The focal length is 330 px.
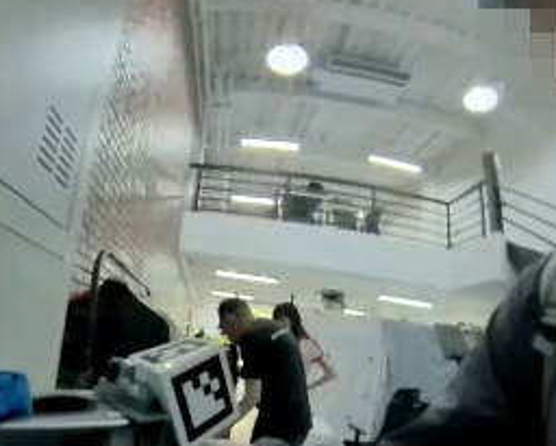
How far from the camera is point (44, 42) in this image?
23.8 centimetres

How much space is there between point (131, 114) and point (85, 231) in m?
0.987

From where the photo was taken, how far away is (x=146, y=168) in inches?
96.16

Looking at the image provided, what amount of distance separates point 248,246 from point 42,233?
4799 mm

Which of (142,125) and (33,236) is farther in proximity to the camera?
(142,125)

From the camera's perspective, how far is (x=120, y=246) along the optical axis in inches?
72.86

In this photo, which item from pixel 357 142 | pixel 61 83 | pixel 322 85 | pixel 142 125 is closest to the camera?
pixel 61 83

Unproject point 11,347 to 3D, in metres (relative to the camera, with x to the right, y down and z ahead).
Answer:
(-0.206, 0.093, 0.188)

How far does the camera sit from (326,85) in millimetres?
5727

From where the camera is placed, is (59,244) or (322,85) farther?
(322,85)

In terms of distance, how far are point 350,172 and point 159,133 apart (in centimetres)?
430.9

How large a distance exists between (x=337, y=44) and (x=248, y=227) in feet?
10.105

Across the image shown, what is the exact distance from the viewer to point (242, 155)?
6104 mm

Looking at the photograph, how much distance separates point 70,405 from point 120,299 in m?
0.978

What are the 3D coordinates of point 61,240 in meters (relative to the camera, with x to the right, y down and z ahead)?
(-0.215, 0.008, 0.288)

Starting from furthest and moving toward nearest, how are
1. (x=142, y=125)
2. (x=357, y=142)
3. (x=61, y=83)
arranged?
(x=357, y=142)
(x=142, y=125)
(x=61, y=83)

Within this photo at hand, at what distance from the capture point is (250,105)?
575.8 cm

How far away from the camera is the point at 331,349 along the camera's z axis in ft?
13.899

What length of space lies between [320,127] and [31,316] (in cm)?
628.7

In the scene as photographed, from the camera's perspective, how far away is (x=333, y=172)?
6.368 metres

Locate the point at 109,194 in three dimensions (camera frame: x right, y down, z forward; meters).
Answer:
(-0.858, -0.188, 1.620)

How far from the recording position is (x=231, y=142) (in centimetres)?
607.8
